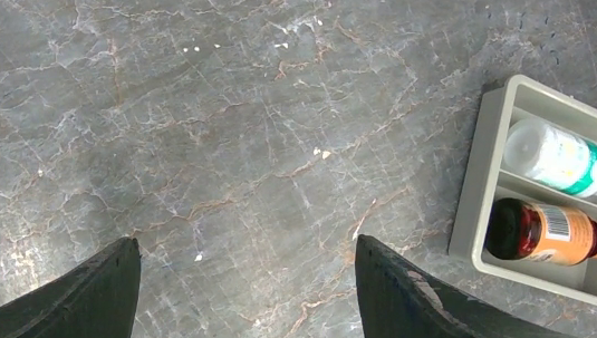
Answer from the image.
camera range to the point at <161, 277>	28.8 cm.
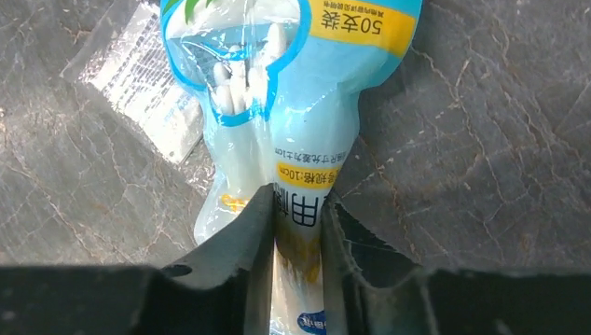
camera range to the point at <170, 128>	16.5 cm.
